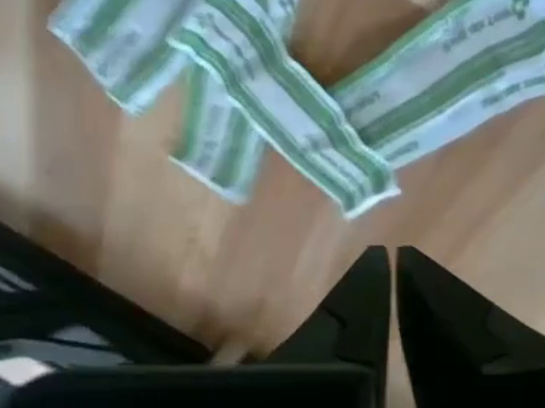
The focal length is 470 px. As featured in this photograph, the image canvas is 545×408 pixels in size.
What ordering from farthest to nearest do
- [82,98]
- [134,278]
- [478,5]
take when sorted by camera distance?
[134,278] > [82,98] > [478,5]

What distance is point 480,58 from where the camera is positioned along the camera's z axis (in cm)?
12.0

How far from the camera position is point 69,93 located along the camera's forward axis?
0.200 m

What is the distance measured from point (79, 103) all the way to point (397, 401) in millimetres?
189

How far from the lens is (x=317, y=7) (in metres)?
0.134

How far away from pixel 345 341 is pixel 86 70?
0.164 m

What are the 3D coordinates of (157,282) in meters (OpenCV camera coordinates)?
(-0.055, 0.038, 0.244)

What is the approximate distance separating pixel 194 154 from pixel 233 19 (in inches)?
2.27

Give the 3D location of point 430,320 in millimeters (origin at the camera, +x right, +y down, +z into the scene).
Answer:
(25, 18, 72)

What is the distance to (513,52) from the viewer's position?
0.377 ft

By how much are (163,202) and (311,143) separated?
0.084 meters

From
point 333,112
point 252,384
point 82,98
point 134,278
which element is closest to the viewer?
point 252,384

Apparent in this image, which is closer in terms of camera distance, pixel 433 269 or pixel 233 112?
pixel 433 269

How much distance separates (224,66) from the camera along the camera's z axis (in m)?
0.155

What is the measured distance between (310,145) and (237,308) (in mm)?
105

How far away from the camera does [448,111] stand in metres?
0.131

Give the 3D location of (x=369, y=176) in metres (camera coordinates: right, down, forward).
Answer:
(0.033, -0.009, 0.153)

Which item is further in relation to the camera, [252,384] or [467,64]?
[467,64]

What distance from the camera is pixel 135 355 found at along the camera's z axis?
0.837 ft

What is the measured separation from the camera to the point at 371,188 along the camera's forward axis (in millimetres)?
154

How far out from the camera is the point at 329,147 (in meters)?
0.152

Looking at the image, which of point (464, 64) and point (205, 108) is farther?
point (205, 108)

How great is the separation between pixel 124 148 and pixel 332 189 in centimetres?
9.3
